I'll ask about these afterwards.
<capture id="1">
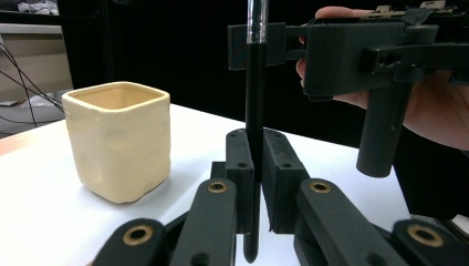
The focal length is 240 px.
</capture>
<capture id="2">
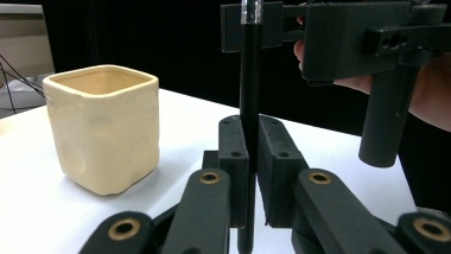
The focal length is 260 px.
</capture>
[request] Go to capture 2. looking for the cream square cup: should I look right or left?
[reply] left
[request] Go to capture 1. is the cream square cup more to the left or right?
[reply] left
